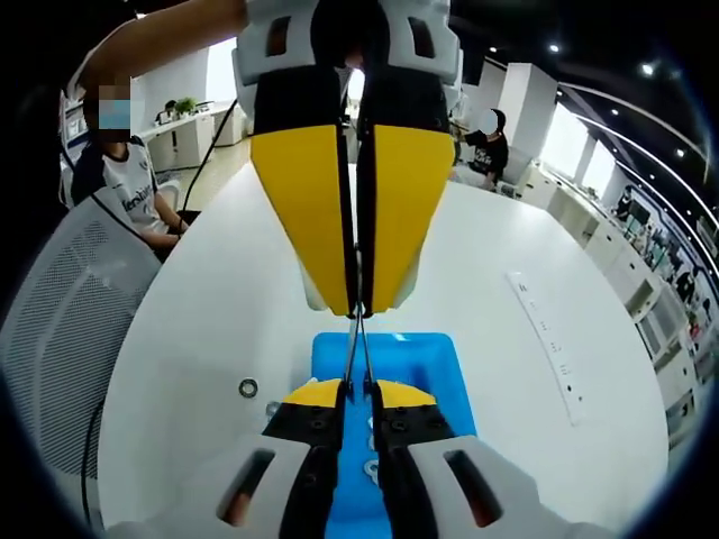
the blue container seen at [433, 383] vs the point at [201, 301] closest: the blue container seen at [433, 383]
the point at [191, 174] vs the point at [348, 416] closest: the point at [348, 416]
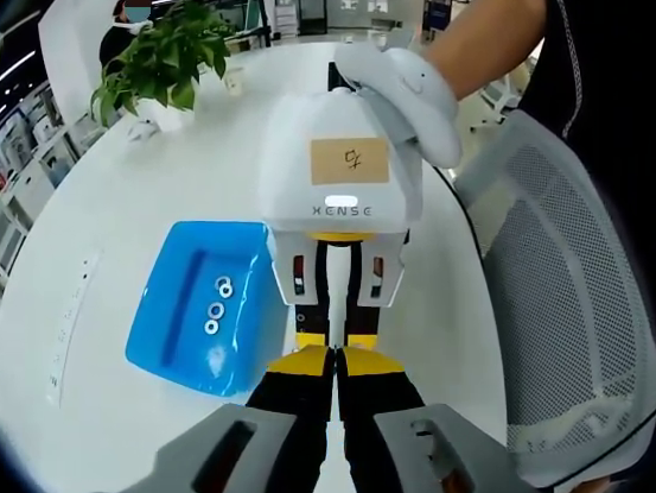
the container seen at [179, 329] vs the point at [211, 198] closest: the container seen at [179, 329]
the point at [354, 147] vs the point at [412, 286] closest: the point at [354, 147]
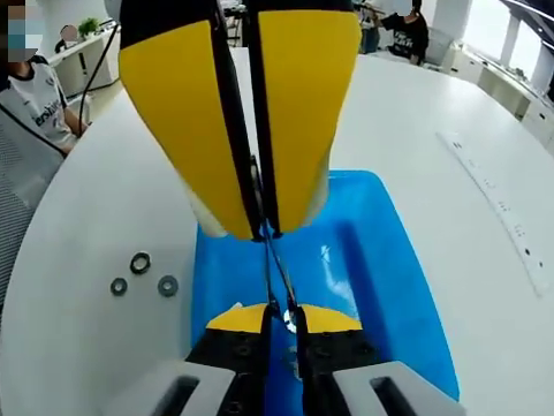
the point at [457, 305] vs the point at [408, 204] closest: the point at [457, 305]
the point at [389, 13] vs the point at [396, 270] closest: the point at [396, 270]
